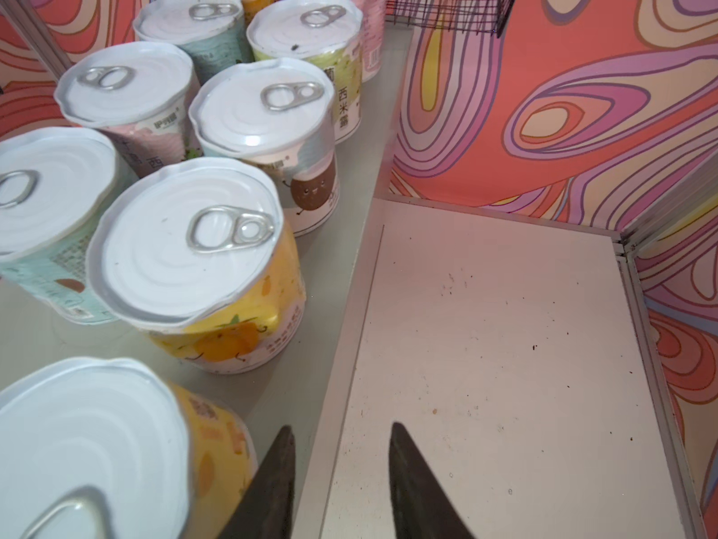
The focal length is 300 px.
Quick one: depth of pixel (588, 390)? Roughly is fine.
496 mm
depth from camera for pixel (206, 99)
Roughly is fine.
156 mm
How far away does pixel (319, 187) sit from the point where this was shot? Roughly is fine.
169 mm
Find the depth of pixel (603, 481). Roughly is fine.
438 mm
